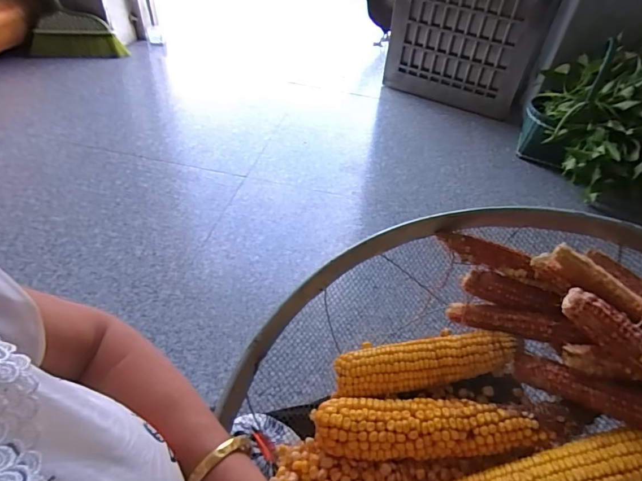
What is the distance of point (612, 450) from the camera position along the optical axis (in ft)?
1.021

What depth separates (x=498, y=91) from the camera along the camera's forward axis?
5.523ft

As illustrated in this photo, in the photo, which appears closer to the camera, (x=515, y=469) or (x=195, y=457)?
(x=195, y=457)

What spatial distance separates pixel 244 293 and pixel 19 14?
4.651ft

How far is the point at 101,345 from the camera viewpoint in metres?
0.333

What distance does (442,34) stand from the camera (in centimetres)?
164.4

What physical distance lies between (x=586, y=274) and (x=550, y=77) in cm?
143.3

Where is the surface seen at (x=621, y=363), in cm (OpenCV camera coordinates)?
(26.2, 10.8, 33.3)

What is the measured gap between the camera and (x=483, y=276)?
43.3 cm

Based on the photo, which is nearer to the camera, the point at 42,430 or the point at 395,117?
the point at 42,430

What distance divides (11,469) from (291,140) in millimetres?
1380

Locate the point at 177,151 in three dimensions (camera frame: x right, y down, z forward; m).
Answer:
(-0.463, -0.290, 1.360)

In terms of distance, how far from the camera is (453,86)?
1725 mm

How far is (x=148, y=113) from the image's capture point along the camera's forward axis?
4.988 ft

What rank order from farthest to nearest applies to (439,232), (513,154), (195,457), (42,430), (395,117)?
1. (395,117)
2. (513,154)
3. (439,232)
4. (195,457)
5. (42,430)

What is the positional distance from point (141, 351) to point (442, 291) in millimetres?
313

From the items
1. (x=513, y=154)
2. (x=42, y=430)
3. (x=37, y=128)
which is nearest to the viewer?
(x=42, y=430)

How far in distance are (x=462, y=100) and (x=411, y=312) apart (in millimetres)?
1549

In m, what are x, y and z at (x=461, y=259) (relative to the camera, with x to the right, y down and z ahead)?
(0.157, 0.022, 0.441)

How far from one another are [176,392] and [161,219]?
2.892ft

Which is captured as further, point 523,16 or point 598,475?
point 523,16

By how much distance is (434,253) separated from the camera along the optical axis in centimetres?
45.2

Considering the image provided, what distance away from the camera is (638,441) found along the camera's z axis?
31.0cm
